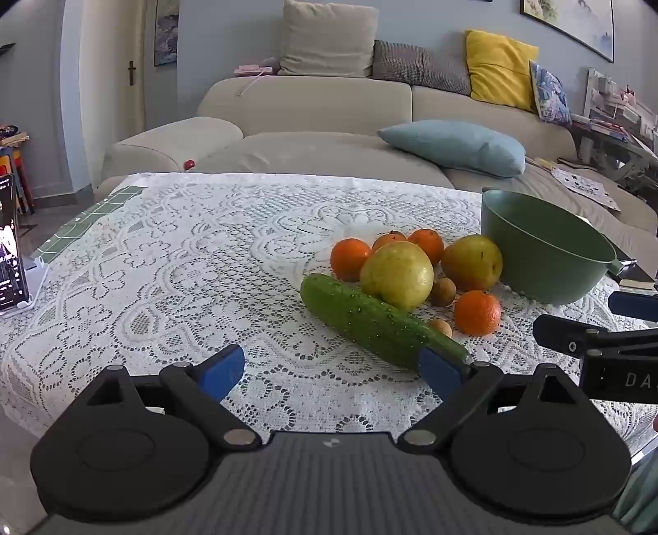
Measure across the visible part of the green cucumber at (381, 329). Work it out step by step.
Real size ≈ 3.7 cm
Edge pixels: (371, 351), (393, 307)
Size in the image = sqrt((393 - 371)^2 + (351 - 307)^2) = 49 px
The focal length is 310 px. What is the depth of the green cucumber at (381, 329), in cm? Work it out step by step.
Depth = focal length * real size / size in the image = 310 * 3.7 / 49 = 23.4 cm
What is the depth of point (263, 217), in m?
0.446
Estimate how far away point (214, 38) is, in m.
1.179
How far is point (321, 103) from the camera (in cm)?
120.4
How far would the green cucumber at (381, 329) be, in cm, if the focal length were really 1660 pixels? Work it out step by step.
Depth = focal length * real size / size in the image = 1660 * 3.7 / 49 = 125.3 cm
